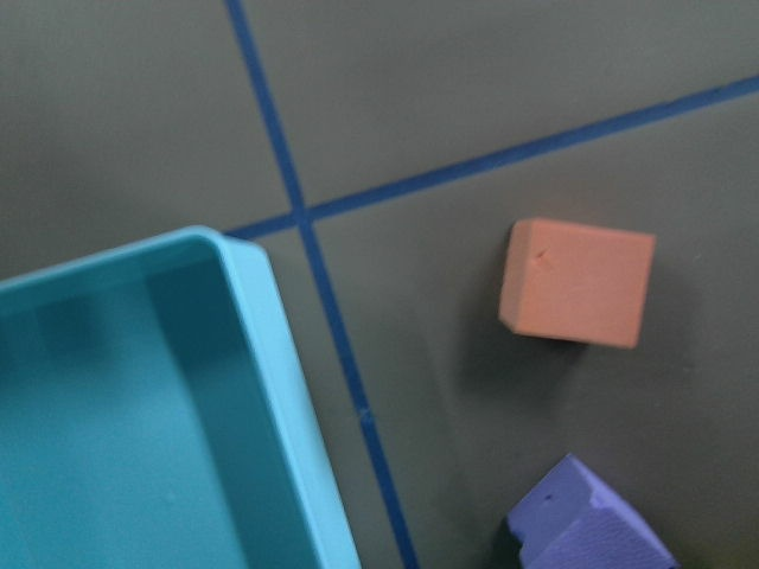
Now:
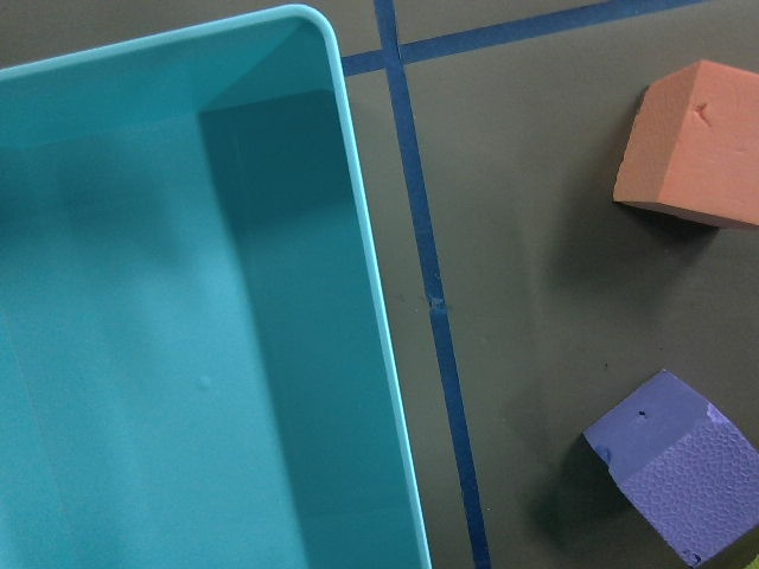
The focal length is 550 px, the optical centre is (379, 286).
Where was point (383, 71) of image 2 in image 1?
[296, 228]
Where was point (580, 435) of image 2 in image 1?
[504, 518]
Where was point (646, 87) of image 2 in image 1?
[513, 224]
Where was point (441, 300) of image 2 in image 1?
[367, 410]
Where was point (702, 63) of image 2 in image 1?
[534, 222]
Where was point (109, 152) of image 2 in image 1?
[75, 314]
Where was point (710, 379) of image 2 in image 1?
[610, 458]
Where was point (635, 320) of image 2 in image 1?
[536, 413]
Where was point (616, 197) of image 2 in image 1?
[499, 317]
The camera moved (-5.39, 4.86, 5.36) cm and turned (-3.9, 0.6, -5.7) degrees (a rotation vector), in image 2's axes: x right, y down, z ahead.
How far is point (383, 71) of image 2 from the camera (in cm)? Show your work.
In image 1: (296, 228)
Lens distortion: small
With the camera's turn undone = (296, 228) rotated by (3.9, -0.6, 5.7) degrees = (297, 181)
Shift in y = 181 − 71 = 110 px
Pixels from centre = 181 − 286 = -105 px
Depth = (focal length × move down − pixels from centre × move ahead) ÷ shift = (550 × 4.86 − (-105) × 5.36) ÷ 110 = (2673 − (-562.8)) ÷ 110 = 3235.8 ÷ 110 = 29.4 cm
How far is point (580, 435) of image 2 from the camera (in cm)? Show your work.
In image 1: (504, 518)
Lens distortion: small
With the camera's turn undone = (504, 518) rotated by (3.9, -0.6, 5.7) degrees = (474, 485)
Shift in x = 474 − 580 = -106 px
Pixels from centre = 474 − 379 = 95 px
Depth = (focal length × move right − pixels from centre × move ahead) ÷ shift = (550 × (-5.39) − 95 × 5.36) ÷ (-106) = (-2964.5 − 509.2) ÷ (-106) = -3473.7 ÷ (-106) = 32.8 cm
